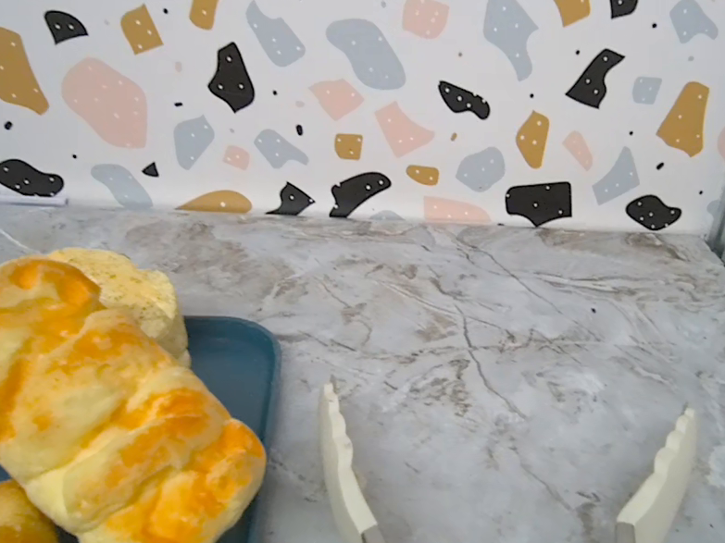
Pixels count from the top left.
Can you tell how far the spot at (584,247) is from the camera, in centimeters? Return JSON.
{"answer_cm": 44.8}
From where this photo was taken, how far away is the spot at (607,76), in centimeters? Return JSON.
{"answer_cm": 46.6}
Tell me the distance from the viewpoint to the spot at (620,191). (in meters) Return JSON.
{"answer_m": 0.505}
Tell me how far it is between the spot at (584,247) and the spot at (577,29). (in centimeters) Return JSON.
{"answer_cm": 14.9}
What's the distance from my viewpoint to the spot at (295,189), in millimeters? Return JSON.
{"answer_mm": 519}
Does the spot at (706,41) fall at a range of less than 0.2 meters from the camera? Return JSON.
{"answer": false}
